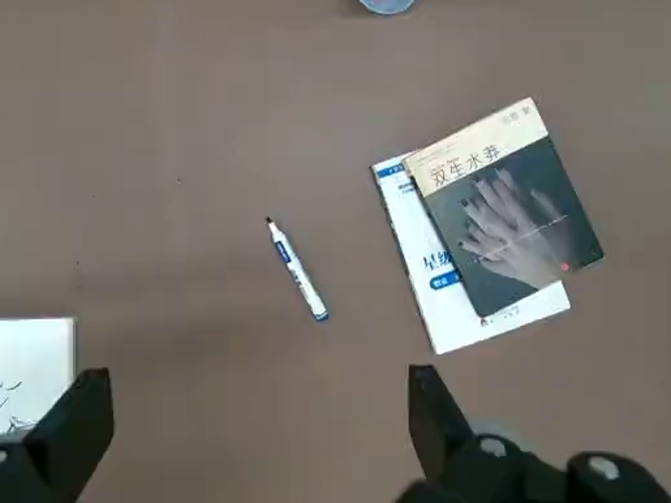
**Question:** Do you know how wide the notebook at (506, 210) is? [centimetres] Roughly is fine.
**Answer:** 16 cm

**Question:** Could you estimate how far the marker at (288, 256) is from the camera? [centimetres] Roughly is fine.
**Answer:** Roughly 59 cm.

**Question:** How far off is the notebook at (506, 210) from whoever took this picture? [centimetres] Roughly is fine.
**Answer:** About 59 cm from the camera.

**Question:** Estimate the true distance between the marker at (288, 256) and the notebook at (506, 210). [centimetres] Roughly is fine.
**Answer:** Just about 26 cm.

